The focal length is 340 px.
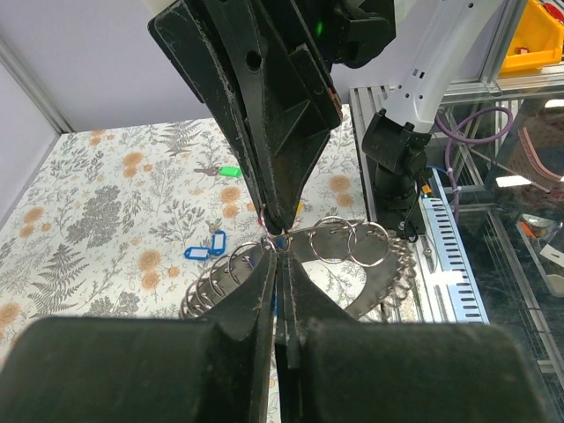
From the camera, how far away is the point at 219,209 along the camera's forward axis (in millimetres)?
622

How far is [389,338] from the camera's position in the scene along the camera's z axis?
0.032 m

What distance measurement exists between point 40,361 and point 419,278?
1.684 ft

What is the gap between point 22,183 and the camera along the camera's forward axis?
0.754 metres

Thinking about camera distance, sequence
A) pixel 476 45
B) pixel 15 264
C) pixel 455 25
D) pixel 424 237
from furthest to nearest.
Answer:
pixel 476 45
pixel 15 264
pixel 424 237
pixel 455 25

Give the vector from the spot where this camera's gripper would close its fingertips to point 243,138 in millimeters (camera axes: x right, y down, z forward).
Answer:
(-16, -56, 15)

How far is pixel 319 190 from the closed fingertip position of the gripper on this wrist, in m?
0.478

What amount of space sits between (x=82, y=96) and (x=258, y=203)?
2.799 feet

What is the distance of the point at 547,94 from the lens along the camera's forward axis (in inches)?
28.28

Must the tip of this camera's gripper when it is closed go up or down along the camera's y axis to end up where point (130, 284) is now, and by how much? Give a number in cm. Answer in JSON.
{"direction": "down", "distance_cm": 9.1}

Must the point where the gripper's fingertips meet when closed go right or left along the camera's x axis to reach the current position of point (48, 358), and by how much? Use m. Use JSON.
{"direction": "left", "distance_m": 0.018}

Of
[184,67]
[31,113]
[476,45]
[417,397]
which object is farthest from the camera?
[31,113]

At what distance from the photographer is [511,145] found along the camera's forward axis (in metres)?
0.818

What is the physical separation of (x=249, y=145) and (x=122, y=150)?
710 millimetres

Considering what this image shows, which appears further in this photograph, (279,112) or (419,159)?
(419,159)

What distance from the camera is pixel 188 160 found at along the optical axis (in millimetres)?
715

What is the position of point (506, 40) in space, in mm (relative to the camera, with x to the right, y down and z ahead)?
(441, -348, 672)

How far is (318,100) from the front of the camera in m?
0.198

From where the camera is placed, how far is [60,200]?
69.6 centimetres

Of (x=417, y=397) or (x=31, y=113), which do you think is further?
(x=31, y=113)

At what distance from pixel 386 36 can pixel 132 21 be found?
0.603 metres

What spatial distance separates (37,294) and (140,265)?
0.177 metres

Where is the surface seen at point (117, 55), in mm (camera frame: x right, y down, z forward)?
(-360, -348, 732)

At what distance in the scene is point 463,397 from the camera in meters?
0.029

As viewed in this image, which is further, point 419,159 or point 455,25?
point 419,159

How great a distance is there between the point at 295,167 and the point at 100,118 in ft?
2.804

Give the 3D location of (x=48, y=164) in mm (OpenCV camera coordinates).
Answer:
(-541, -118, 776)
